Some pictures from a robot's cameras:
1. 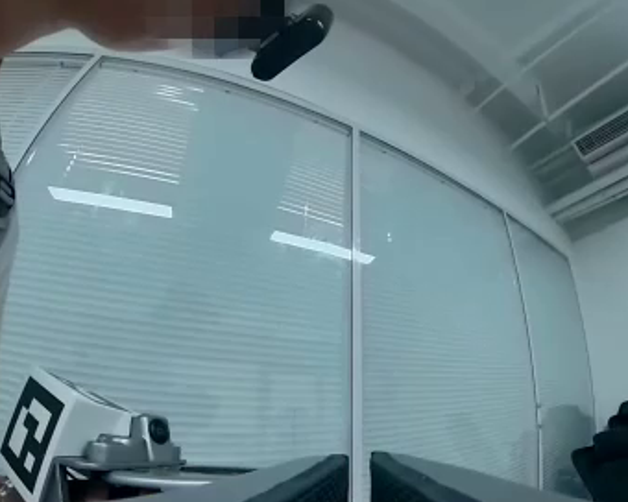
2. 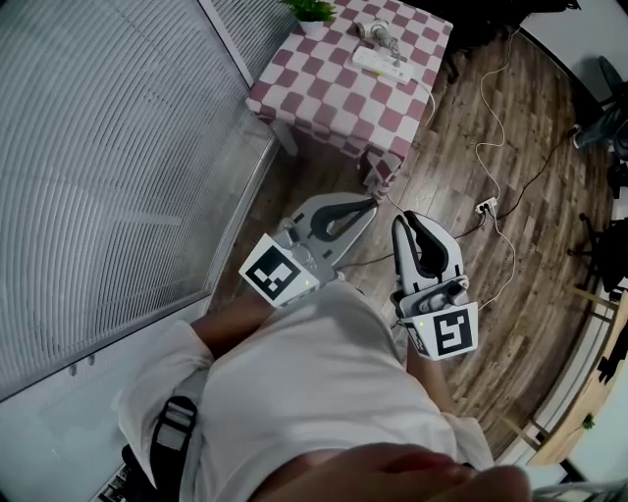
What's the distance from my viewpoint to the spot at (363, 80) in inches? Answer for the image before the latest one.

59.4 inches

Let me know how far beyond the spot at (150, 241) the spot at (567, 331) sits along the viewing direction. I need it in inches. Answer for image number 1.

27.8 inches

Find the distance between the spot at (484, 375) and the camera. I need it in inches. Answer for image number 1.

37.3 inches

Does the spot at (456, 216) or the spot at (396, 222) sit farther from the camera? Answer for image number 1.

the spot at (456, 216)

